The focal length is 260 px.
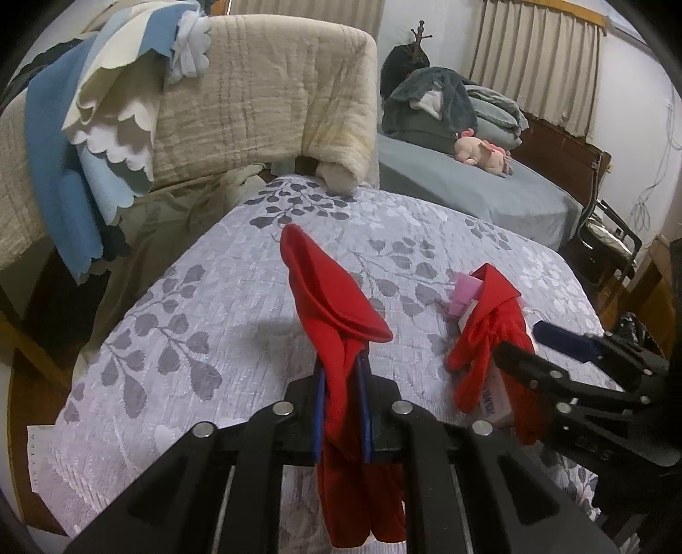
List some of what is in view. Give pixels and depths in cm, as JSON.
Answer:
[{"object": "red glove", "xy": [337, 324], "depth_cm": 12.4}]

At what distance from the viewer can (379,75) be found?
2.039m

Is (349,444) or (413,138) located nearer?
(349,444)

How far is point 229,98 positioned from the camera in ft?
0.908

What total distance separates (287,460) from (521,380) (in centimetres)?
13.0

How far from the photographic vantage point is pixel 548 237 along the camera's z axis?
1063 mm

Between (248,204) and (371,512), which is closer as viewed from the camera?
(371,512)

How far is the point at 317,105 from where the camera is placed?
366 millimetres

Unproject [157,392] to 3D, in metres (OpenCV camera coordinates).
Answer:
(-0.125, 0.069, 0.136)

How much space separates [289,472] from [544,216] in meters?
1.302

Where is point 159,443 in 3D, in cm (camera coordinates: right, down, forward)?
(-11.2, 9.5, 11.2)

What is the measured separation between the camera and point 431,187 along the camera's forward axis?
70.3 cm

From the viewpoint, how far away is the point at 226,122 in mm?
302

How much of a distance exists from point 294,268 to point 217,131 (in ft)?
1.108

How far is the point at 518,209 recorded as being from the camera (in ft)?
2.406

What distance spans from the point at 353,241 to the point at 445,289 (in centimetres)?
11.5

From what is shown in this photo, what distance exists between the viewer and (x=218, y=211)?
125.8 cm

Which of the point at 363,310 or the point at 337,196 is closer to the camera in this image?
the point at 363,310
